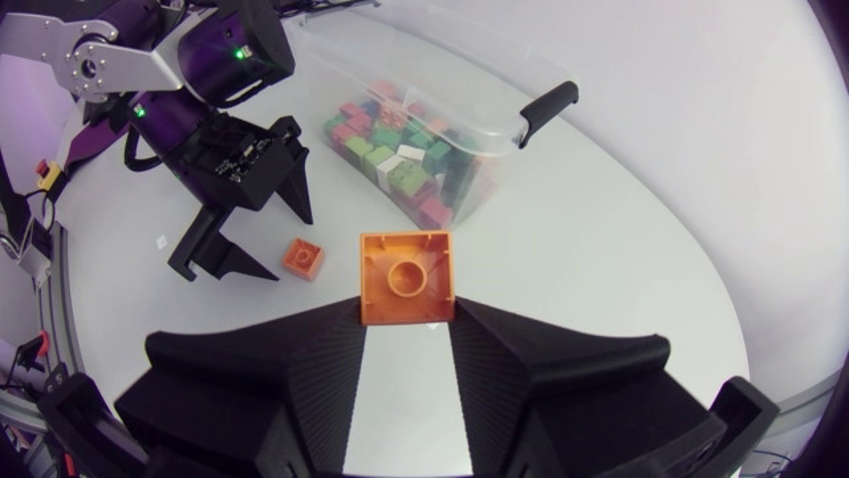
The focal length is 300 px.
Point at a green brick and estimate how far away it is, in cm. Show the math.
Pixel: (407, 177)
Endpoints: (396, 167), (419, 190)
Apparent size = √((419 − 396)² + (190 − 167)²) = 33 px
Physical size ≈ 3.2 cm
Distance from the camera = focal length × physical size / apparent size = 300 × 3.2 / 33 = 29.1 cm
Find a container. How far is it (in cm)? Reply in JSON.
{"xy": [393, 59], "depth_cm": 40.0}
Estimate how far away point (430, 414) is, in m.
0.23
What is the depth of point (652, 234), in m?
0.38
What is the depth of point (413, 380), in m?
0.25
